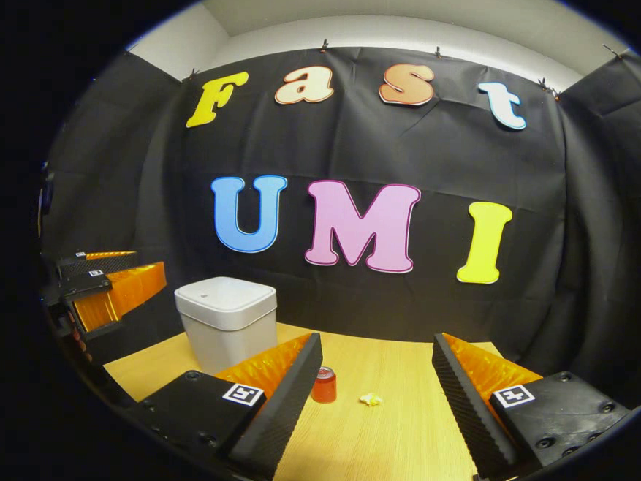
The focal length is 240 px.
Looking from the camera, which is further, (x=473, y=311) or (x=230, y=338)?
(x=473, y=311)

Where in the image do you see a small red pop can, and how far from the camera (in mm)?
[324,385], 390 mm

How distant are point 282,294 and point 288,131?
2.176ft

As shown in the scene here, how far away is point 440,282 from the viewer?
665mm

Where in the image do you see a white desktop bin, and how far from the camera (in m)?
(227, 324), 0.407 m

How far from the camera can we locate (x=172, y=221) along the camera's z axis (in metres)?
0.830

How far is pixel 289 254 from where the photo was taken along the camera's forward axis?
0.805m

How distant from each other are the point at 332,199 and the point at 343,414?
670 mm

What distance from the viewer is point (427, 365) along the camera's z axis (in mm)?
536

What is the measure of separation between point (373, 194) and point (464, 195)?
0.289m

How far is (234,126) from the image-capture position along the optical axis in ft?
2.496

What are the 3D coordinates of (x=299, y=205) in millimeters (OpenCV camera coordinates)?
(-73, -131, 777)

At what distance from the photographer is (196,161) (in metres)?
0.783

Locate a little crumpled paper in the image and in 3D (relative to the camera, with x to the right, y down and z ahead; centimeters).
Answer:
[370, 399], at (8.9, 40.3, 40.2)

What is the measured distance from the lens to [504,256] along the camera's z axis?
1.938 ft

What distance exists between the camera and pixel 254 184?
798mm

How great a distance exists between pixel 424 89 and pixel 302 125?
45.9cm

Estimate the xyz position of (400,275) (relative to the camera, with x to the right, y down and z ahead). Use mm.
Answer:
(249, 126, 701)

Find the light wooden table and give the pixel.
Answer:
[383, 448]

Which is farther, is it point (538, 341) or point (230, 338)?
point (538, 341)
